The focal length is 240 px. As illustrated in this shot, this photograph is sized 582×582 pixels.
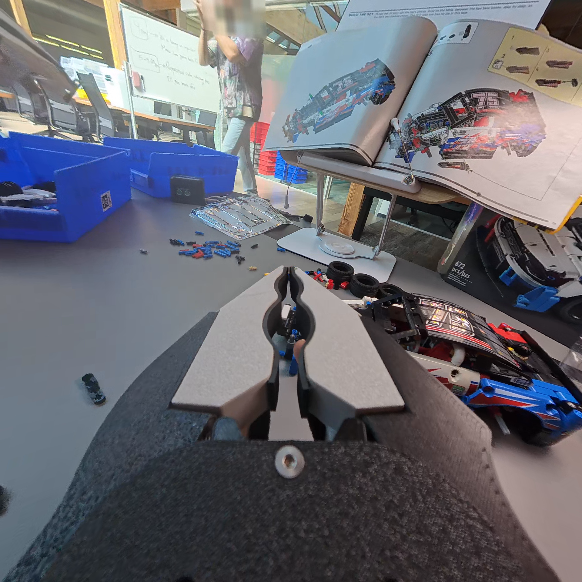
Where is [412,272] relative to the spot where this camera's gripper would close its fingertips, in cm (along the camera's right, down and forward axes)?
(24.5, -2.4, 33.8)

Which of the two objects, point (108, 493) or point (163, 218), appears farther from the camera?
point (163, 218)

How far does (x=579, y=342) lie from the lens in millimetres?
325

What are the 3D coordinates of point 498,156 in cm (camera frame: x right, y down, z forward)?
(26.6, -17.2, 31.3)

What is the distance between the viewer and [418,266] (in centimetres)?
51.8

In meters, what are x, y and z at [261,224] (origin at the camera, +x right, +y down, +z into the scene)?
(-0.067, -0.152, 0.556)

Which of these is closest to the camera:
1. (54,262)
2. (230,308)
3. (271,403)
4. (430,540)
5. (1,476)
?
(430,540)

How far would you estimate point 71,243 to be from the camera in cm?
36.8

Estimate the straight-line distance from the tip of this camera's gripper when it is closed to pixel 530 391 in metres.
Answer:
0.228

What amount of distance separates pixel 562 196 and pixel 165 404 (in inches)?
18.42

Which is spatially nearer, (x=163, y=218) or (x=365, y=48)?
(x=365, y=48)

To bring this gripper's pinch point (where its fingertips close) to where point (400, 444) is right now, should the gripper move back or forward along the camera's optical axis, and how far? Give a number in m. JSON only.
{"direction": "back", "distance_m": 0.097}

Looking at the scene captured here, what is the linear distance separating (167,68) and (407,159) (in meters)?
3.153

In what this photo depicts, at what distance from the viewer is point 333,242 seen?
52.7 centimetres

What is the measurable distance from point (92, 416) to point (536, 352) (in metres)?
0.399

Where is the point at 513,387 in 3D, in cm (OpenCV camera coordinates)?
(18.5, 8.0, 20.3)

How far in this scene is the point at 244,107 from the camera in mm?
2493

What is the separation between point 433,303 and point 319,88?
0.394 metres

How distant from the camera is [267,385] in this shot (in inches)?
2.75

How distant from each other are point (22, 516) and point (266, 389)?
0.176 metres

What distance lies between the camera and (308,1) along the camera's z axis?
334.0cm

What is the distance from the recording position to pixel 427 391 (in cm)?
6.8

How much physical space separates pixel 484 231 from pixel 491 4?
29.7cm

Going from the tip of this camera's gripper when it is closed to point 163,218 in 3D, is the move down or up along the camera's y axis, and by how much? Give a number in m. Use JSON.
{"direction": "up", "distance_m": 0.137}

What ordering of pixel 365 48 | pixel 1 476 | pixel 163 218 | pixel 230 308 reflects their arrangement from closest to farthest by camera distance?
pixel 230 308, pixel 1 476, pixel 365 48, pixel 163 218

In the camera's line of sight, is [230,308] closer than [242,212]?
Yes

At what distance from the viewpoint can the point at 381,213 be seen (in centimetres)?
375.3
